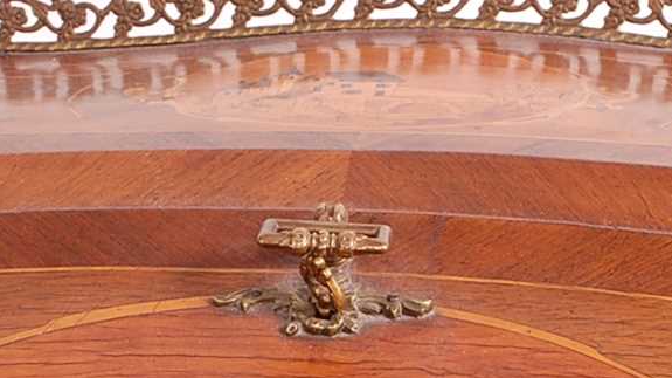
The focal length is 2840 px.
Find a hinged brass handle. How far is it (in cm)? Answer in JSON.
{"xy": [325, 276], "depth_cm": 90.9}
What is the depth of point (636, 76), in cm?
105.9
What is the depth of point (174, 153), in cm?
97.1
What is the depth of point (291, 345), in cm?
91.5
